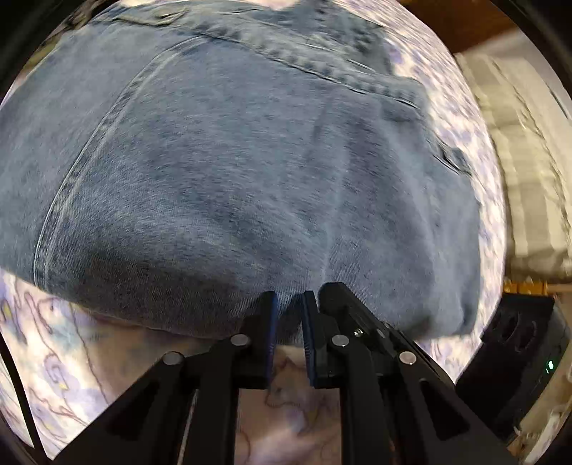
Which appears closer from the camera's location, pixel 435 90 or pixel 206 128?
pixel 206 128

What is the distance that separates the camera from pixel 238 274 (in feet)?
0.327

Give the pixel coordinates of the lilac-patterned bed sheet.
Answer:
(54,358)

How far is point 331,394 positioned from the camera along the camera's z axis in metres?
0.113

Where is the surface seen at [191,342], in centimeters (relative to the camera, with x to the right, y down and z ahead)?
(-4.7, 5.0, 9.6)

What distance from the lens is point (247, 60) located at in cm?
11.4

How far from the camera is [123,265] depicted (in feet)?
0.258

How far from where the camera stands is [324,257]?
0.123 m

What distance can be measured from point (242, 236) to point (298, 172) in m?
0.050

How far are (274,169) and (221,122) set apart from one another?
4.0 centimetres

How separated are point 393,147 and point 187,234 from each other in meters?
0.164

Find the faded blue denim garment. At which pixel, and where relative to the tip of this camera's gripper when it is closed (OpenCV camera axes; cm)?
(232, 172), offset (-2.6, -6.9, -2.7)

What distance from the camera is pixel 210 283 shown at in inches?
3.72

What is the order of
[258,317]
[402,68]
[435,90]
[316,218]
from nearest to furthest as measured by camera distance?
[258,317], [316,218], [402,68], [435,90]

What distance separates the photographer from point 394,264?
14.6cm

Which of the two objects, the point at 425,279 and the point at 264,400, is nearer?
the point at 264,400

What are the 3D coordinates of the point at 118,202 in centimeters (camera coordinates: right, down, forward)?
(-7.4, -1.8, 7.7)

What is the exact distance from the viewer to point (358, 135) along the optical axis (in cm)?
14.2

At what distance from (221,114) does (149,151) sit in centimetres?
4.5
